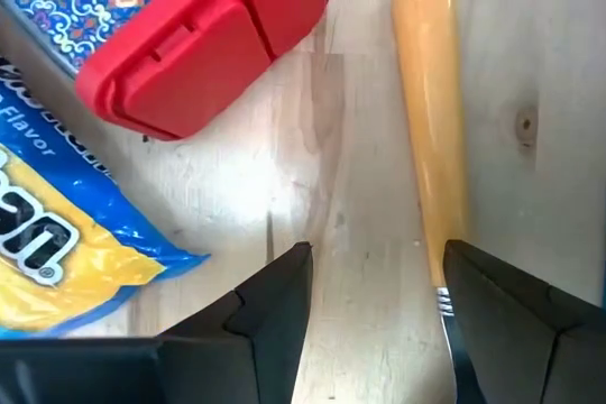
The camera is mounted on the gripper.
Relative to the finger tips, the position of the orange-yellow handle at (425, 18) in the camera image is higher.
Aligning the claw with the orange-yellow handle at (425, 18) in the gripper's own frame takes 9 mm to the right and 67 mm up.
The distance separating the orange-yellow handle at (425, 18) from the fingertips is 68 mm.
